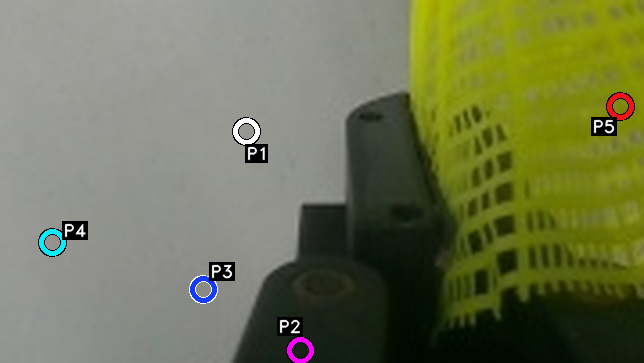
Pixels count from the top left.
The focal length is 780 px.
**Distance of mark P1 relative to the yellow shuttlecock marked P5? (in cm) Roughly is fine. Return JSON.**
{"estimate_cm": 10}

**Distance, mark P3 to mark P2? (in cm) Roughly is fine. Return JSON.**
{"estimate_cm": 10}

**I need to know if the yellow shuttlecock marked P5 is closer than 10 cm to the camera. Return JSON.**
{"estimate": true}

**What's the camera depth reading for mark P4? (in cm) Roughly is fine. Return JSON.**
{"estimate_cm": 17}

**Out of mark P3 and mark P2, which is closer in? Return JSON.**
{"estimate": "mark P2"}

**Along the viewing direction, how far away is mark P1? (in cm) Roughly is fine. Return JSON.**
{"estimate_cm": 16}

